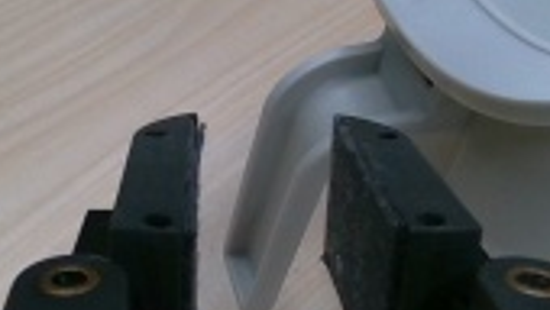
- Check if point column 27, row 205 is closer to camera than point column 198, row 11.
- Yep
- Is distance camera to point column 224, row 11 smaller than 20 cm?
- Nope
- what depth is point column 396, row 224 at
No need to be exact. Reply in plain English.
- It's about 8 cm away.
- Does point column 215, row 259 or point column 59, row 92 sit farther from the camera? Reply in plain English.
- Point column 59, row 92 is further away.
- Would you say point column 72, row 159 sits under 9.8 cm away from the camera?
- Nope
